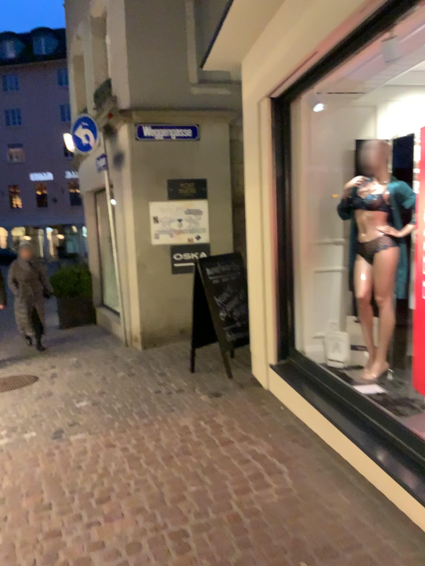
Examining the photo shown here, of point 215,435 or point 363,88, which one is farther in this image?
point 363,88

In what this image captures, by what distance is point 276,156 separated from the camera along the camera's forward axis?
397 cm

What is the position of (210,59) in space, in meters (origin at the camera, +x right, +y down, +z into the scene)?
(-0.01, -1.94, 4.23)

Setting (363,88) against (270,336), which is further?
(270,336)

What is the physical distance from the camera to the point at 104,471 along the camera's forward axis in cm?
295

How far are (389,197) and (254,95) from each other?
1.47m

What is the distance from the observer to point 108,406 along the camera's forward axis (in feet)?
13.8

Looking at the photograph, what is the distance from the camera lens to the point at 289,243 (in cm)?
405

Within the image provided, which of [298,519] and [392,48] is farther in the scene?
[392,48]

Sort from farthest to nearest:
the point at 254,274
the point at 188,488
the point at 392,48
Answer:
the point at 254,274
the point at 392,48
the point at 188,488

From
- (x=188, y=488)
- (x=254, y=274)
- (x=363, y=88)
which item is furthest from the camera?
(x=254, y=274)

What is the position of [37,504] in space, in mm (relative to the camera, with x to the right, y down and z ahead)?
(-973, 1274, 2648)

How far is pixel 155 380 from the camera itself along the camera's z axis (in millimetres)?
4918

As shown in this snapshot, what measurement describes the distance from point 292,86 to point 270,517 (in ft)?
9.21

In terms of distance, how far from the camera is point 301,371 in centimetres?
375

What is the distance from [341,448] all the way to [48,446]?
206 centimetres

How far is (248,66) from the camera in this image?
4.15 m

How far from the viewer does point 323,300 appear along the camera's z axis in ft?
13.2

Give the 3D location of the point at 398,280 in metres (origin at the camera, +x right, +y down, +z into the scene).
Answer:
(1.39, 0.03, 3.51)

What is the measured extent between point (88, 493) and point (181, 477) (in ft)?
1.75

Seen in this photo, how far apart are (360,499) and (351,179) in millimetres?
2242

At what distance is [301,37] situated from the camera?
2957 mm

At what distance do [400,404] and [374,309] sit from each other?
70 cm
